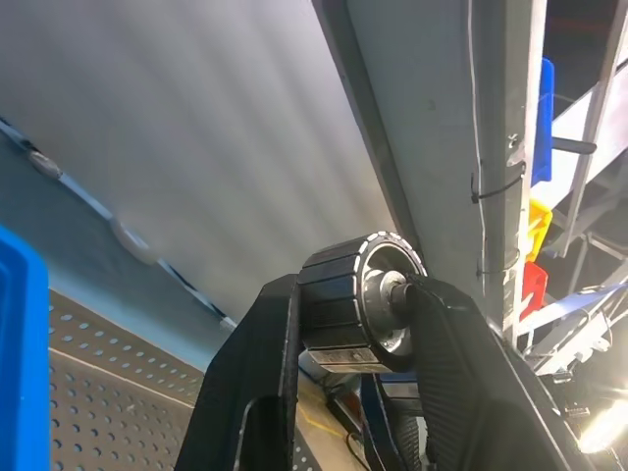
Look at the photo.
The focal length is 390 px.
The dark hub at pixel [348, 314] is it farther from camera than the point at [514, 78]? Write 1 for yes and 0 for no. 0
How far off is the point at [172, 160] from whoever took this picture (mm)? 589 mm, roughly.
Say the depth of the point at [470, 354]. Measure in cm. Its depth is about 6.5 cm.
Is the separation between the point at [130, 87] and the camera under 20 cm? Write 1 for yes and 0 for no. 0
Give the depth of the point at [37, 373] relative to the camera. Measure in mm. Roughly 170 mm from the viewpoint.
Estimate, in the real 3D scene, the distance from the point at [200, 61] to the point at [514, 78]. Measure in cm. Around 41.3 cm.
